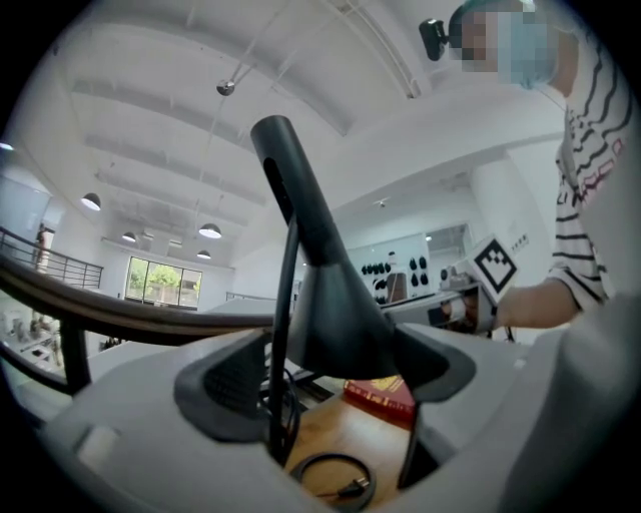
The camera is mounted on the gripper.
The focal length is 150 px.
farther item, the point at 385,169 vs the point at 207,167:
point at 207,167
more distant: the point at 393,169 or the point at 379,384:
point at 393,169
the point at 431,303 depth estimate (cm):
15
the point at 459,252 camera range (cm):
319
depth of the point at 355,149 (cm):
211
